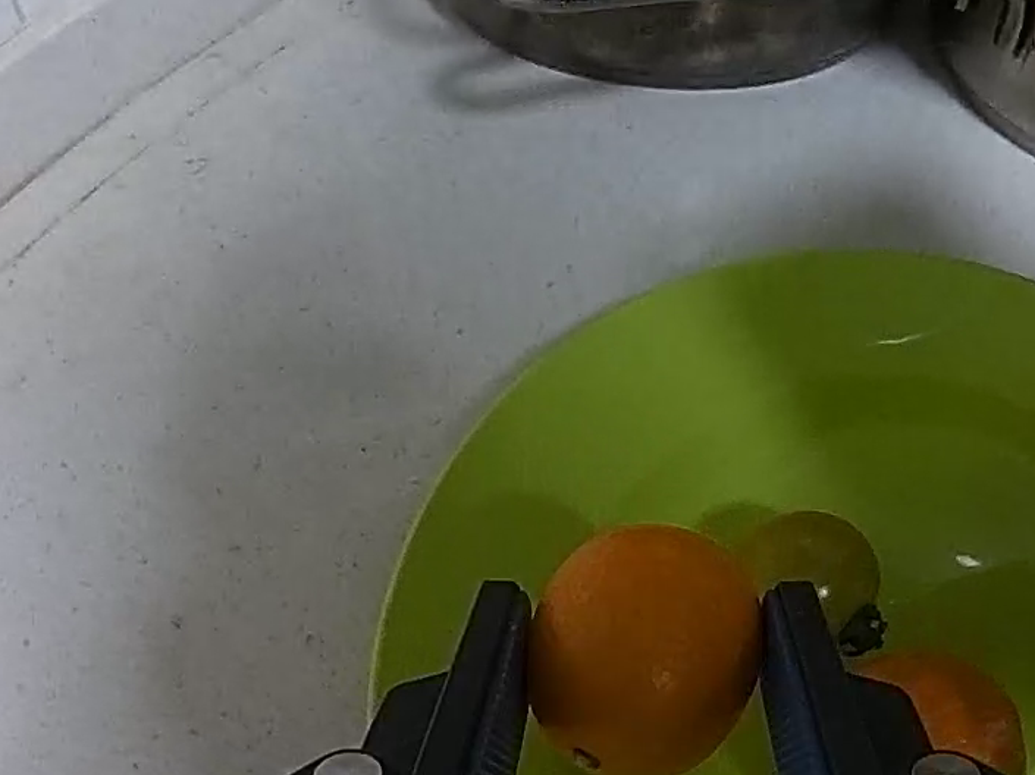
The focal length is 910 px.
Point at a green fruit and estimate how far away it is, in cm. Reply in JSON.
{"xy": [821, 549], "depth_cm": 16.3}
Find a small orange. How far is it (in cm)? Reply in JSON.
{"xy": [968, 715], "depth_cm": 13.0}
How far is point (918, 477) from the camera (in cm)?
20.2
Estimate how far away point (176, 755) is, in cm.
15.6
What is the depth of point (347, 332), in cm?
22.5
